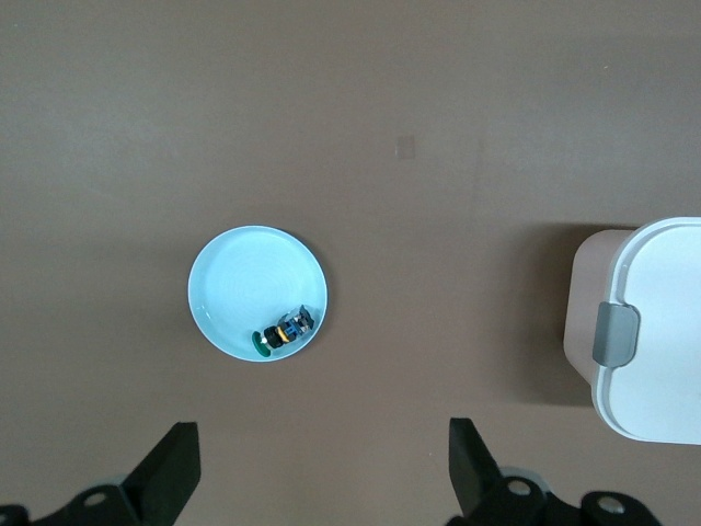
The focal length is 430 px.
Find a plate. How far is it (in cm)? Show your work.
Location: (237, 279)
Endpoints: (187, 294), (328, 294)
Span in pixels = 328 - 187 = 141 px
True span ≈ 18.6 cm
Depth = focal length × true span / span in pixels = 430 × 18.6 / 141 = 56.7 cm
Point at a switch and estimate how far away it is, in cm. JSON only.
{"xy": [284, 327], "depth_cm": 55.0}
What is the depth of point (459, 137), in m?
0.536
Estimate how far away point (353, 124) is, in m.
0.537
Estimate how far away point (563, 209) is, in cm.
54.9
